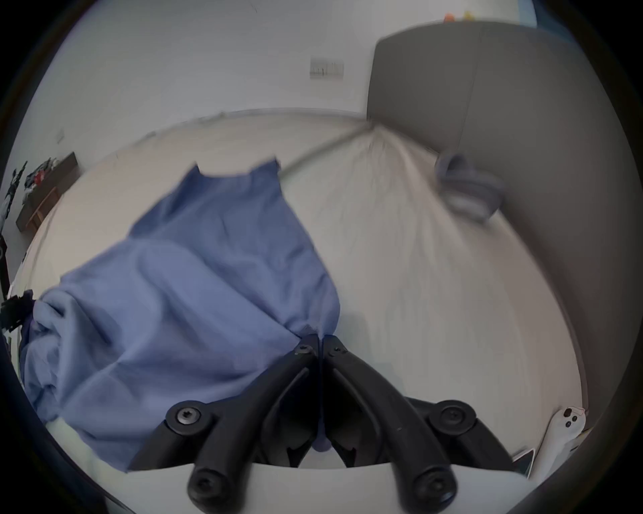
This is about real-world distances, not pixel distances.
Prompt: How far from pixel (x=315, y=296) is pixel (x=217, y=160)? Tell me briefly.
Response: Straight-line distance, pixel (x=217, y=160) to pixel (x=315, y=296): 32.8 centimeters.

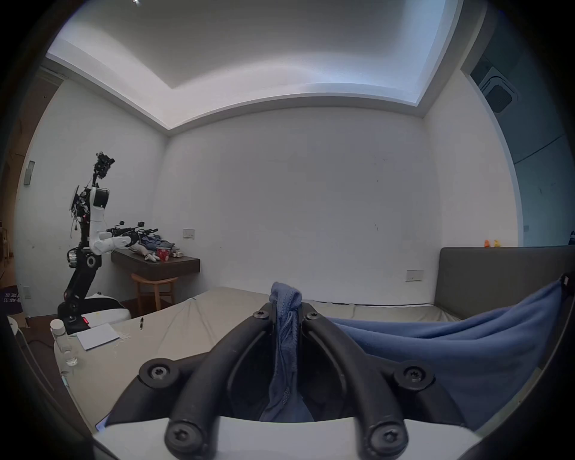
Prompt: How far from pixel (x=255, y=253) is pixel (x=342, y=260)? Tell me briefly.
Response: Straight-line distance, pixel (x=342, y=260) to pixel (x=255, y=253): 72.5 centimeters.

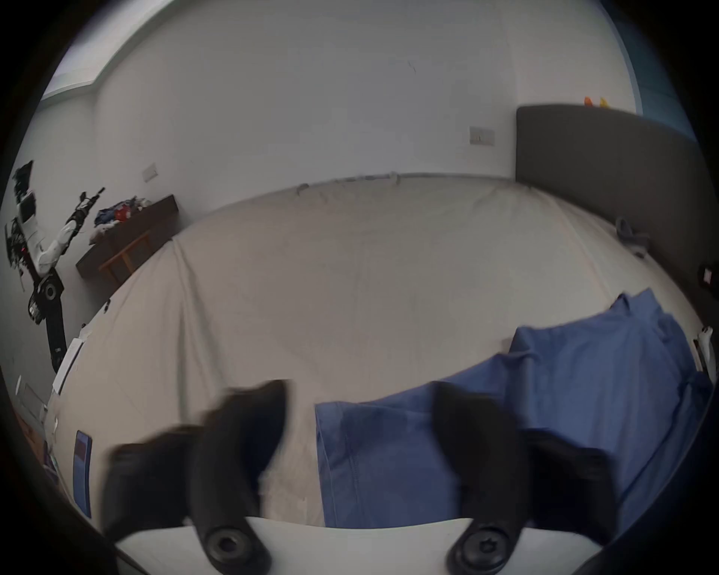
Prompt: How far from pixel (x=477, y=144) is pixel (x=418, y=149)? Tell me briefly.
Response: Straight-line distance, pixel (x=418, y=149) to pixel (x=477, y=144): 37.6 centimeters.

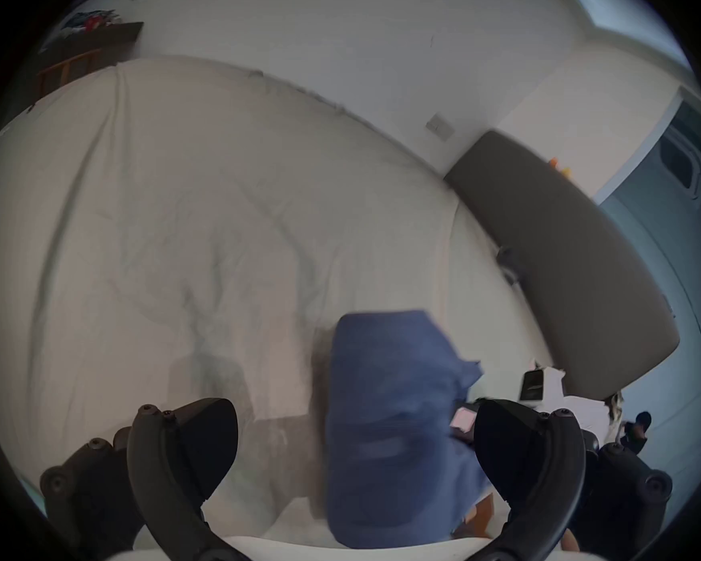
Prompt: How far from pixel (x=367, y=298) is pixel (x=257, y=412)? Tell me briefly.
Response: Straight-line distance, pixel (x=257, y=412) to pixel (x=367, y=298): 15.3 centimeters.

